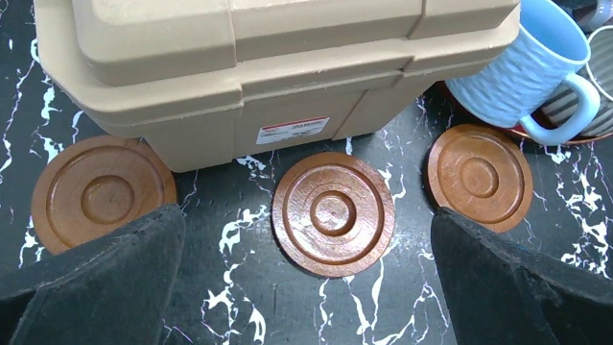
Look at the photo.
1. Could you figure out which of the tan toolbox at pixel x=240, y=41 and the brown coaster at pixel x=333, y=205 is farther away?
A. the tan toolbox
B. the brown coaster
B
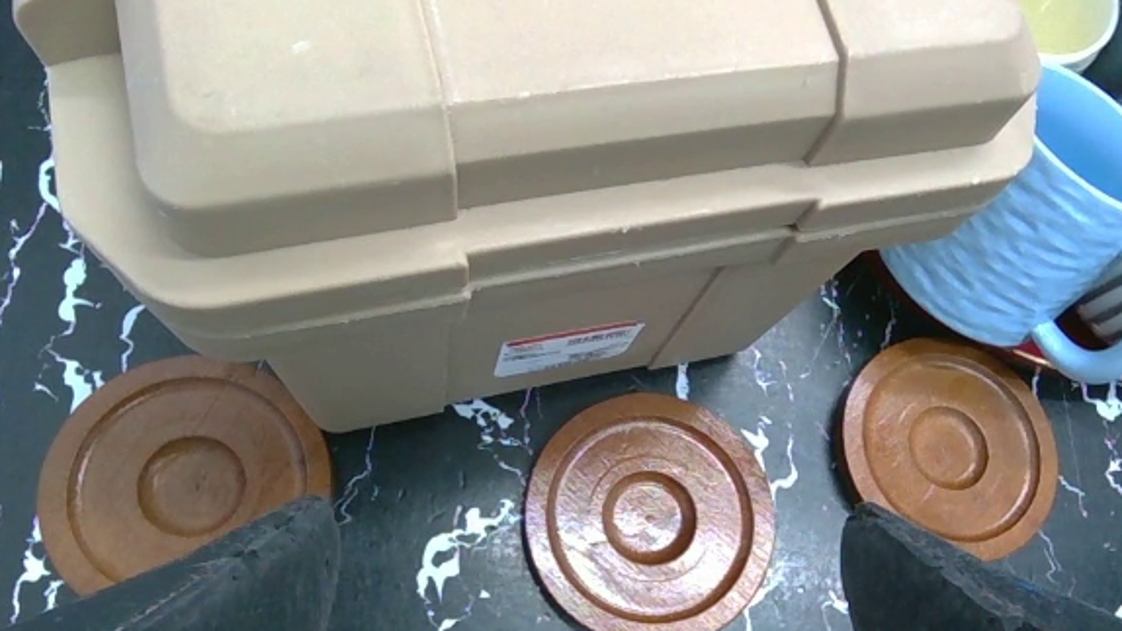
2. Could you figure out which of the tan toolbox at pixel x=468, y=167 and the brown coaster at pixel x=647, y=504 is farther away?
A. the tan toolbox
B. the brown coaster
B
